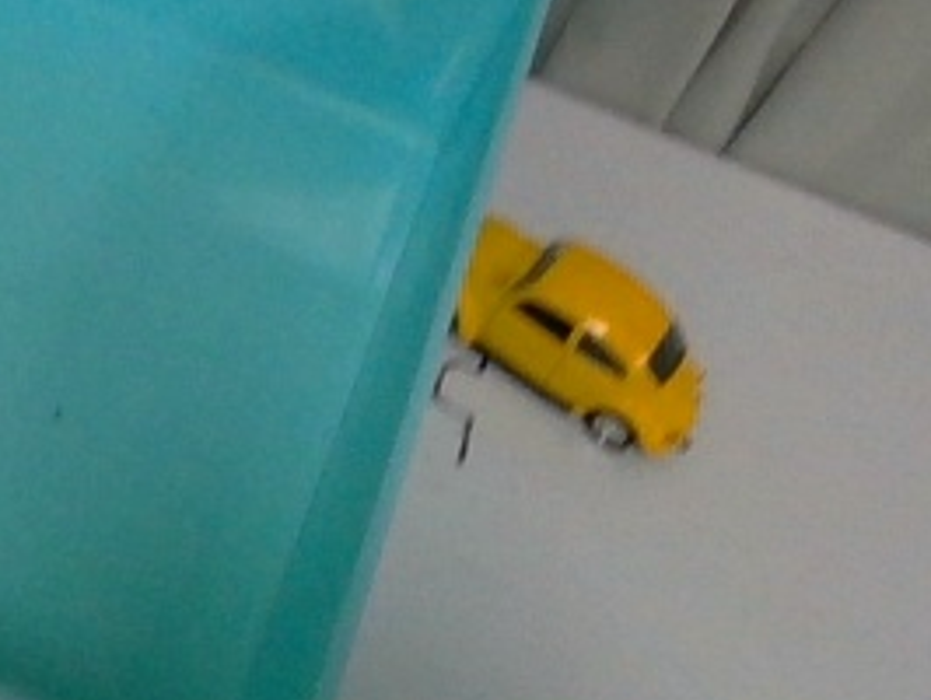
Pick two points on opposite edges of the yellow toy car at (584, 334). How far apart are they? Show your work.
Real size ~ 4.7 cm
Edges: (542, 391), (628, 276)
Size in pixels = sqrt((628 - 542)**2 + (391 - 276)**2) = 144 px
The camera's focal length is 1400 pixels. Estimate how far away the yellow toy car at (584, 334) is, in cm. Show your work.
Distance = focal length * real size / size in pixels = 1400 * 4.7 / 144 = 45.7 cm
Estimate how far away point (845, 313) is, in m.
0.536
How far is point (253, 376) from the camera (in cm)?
44.5
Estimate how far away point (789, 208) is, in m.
0.570
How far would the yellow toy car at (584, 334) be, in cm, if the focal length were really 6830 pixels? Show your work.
Distance = focal length * real size / size in pixels = 6830 * 4.7 / 144 = 222.9 cm
